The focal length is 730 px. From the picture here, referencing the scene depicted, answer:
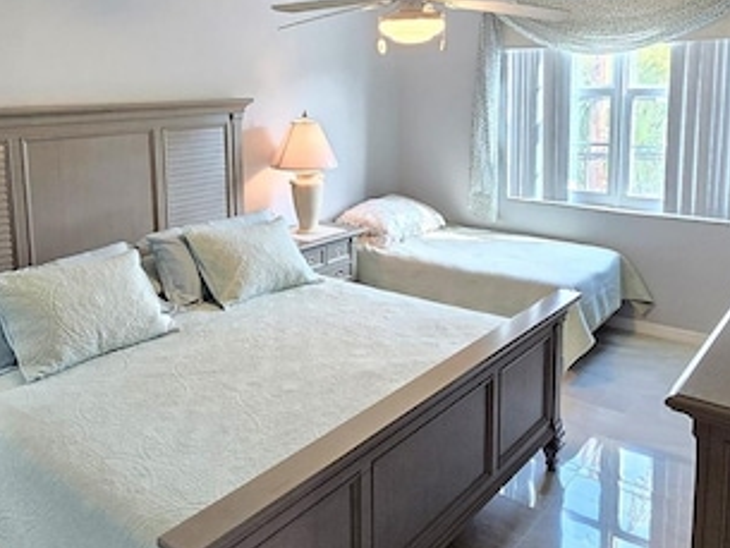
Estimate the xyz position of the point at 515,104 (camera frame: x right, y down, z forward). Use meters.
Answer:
(1.09, -1.23, 5.17)

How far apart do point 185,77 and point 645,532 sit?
313cm

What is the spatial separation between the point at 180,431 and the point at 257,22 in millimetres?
2883

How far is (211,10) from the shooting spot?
4034 millimetres

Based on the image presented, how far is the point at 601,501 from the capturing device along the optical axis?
2991 mm

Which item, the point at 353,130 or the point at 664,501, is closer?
the point at 664,501

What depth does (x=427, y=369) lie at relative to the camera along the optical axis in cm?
264

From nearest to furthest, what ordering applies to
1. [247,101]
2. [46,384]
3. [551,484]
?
[46,384] → [551,484] → [247,101]

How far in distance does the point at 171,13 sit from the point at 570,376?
2991 millimetres

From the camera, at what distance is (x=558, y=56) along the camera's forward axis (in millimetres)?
4881

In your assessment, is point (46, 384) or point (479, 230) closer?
point (46, 384)

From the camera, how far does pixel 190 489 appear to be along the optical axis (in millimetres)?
1941

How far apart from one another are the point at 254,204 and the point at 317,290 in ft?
3.61

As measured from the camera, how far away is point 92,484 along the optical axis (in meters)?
1.99

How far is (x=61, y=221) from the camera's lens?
343 cm

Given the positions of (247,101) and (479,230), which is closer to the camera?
(247,101)

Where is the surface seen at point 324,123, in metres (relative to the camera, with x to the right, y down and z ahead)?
(-0.28, -1.05, 4.98)

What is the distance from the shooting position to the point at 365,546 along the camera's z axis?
7.03ft

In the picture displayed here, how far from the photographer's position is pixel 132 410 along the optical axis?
7.79ft

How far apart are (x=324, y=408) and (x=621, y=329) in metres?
3.09

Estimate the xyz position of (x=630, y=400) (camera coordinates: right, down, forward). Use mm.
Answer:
(1405, 662, 3864)

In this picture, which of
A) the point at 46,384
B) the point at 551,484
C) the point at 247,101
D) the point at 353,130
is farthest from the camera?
the point at 353,130

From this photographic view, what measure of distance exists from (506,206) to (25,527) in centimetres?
398
